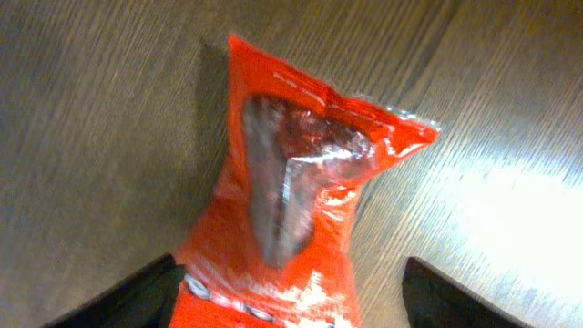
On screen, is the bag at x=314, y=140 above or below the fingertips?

above

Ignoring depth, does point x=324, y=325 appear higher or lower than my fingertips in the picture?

lower

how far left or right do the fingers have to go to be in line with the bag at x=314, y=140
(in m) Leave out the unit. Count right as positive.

0.01

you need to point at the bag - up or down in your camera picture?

up

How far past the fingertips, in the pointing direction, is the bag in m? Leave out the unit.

0.06

